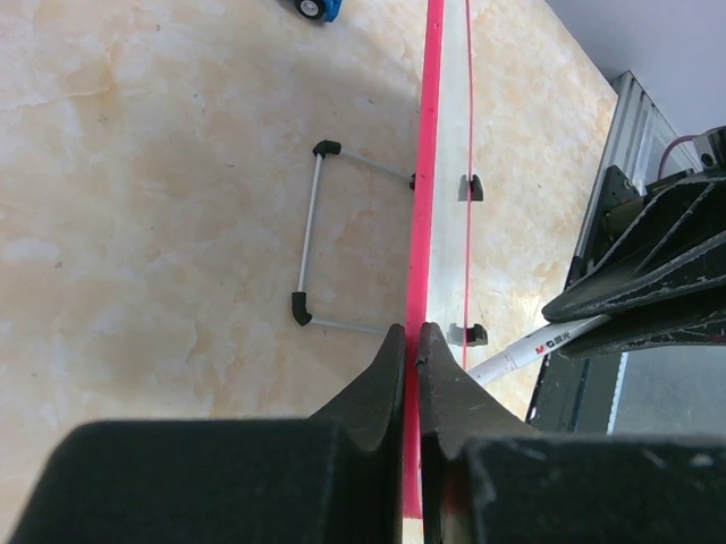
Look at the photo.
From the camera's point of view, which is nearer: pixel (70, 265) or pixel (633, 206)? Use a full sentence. Comparing pixel (70, 265) with pixel (633, 206), the nearer to the camera is pixel (70, 265).
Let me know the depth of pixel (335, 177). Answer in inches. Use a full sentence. The distance from the camera to pixel (335, 177) comes out to 16.7 in.
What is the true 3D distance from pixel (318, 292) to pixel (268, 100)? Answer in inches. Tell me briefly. Straight-line distance, pixel (318, 292) to pixel (268, 100): 6.4 in.
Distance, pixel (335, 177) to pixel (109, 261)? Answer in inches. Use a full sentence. The vector from pixel (335, 177) to pixel (109, 261) has a length of 7.2 in.
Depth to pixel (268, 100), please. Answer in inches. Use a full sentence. Looking through the camera, pixel (268, 100) is about 16.0 in away.
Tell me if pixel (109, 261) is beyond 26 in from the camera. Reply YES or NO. NO.
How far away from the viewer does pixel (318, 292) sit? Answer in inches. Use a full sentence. In this image, the depth of pixel (318, 292) is roughly 15.5 in.
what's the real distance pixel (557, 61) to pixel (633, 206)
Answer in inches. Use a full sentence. The distance of pixel (557, 61) from pixel (633, 206) is about 9.2 in.
